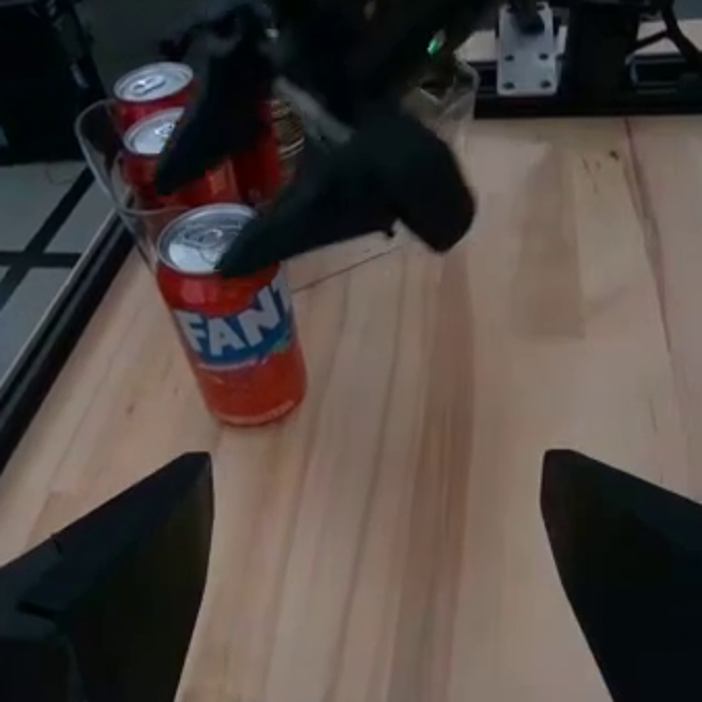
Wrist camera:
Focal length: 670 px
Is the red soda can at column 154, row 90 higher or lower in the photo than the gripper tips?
higher
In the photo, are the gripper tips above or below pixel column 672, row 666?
above
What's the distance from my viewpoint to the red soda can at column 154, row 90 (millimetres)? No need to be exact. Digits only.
441
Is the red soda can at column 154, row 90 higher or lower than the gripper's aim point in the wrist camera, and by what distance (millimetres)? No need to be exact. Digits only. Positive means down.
-77
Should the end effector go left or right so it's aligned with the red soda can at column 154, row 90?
left
